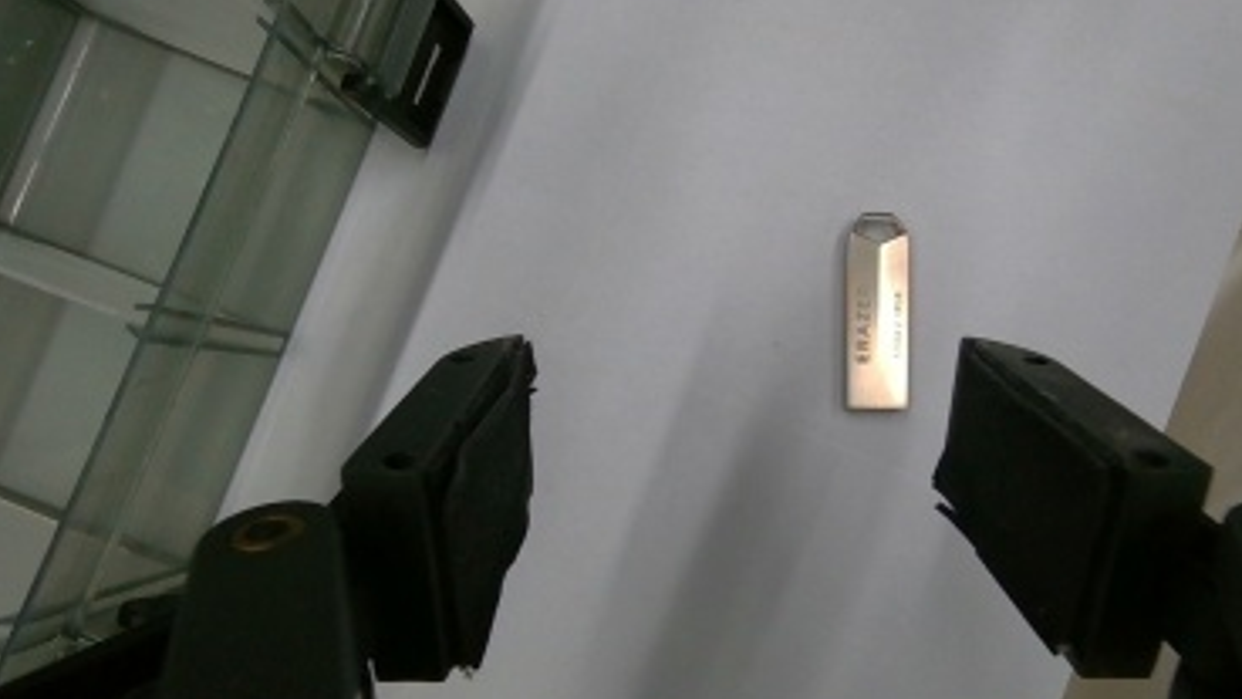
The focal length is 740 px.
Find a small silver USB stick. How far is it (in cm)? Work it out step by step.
Location: (875, 315)
Opposite edges: (877, 214), (877, 410)
Apparent span = 410 - 214 = 196 px
True span ≈ 3.9 cm
Depth = focal length * true span / apparent span = 740 * 3.9 / 196 = 14.7 cm
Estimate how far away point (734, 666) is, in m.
0.146
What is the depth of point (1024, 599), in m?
0.085
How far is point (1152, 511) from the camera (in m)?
0.069
